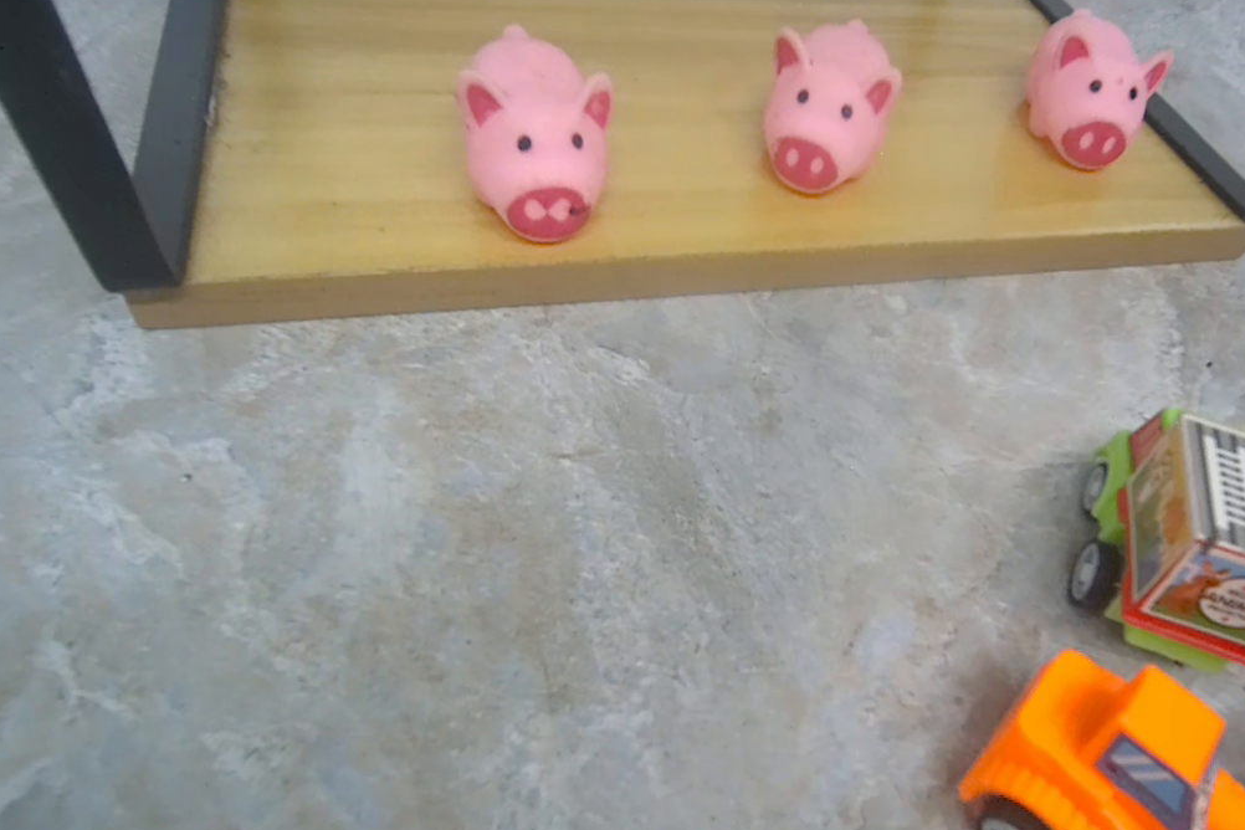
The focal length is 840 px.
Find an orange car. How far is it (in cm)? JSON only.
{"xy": [1102, 799], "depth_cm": 12.0}
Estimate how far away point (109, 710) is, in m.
0.13
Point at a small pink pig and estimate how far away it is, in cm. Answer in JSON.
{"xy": [531, 106], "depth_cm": 17.7}
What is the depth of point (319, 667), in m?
0.14
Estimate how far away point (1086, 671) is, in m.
0.13
